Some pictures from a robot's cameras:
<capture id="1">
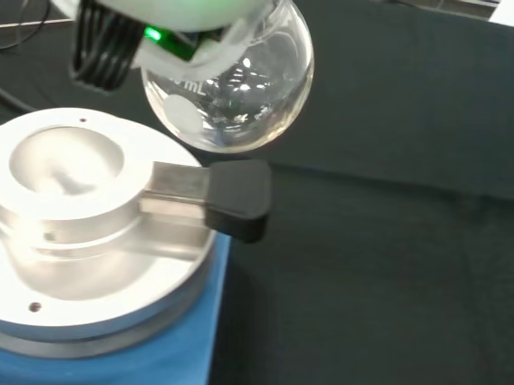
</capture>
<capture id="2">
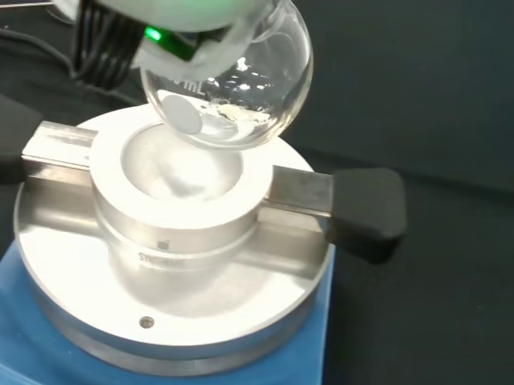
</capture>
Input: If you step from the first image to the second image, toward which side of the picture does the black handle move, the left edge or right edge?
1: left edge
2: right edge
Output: 2
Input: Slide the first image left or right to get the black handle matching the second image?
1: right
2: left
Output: 1
